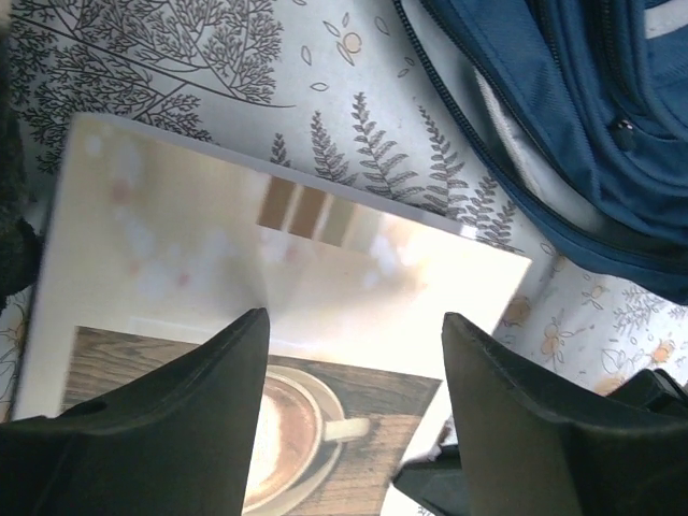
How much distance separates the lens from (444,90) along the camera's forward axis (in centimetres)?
17.5

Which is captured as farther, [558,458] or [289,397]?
[289,397]

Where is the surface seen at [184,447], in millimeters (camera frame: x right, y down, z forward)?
(-27, 32, 79)

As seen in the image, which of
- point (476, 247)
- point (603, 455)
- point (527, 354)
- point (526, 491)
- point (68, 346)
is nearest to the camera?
point (603, 455)

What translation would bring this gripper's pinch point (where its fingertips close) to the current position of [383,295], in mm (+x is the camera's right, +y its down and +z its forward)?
(9, -7, 16)

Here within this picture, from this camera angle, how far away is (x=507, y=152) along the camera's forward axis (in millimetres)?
183

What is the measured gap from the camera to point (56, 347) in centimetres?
14.1

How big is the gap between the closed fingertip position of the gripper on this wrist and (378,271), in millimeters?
21

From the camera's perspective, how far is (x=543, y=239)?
239mm

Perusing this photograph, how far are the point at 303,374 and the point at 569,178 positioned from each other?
0.13 m

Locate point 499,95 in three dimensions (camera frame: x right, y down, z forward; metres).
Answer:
(0.058, -0.060, 0.169)

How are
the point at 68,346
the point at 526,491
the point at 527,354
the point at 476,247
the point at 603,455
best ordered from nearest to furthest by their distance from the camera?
the point at 603,455, the point at 526,491, the point at 68,346, the point at 476,247, the point at 527,354

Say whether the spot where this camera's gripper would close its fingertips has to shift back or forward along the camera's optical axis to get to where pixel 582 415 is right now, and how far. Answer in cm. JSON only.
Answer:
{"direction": "back", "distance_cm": 8.1}

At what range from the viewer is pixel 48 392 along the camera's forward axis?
14.5 centimetres

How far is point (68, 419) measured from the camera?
0.07m

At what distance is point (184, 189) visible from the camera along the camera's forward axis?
137mm

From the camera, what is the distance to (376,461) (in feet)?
0.64

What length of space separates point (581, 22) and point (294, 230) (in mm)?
119

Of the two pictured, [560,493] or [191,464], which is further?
[191,464]

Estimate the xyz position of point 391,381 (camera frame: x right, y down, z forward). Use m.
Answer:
(0.019, 0.048, 0.180)

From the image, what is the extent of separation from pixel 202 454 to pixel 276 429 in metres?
0.09

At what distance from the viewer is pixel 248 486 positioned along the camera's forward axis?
0.18 meters

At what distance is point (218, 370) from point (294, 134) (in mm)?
112

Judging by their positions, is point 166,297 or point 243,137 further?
point 243,137

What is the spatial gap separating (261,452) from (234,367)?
80 mm

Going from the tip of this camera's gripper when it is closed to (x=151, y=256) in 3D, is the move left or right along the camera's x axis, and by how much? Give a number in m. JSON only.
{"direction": "left", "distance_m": 0.062}
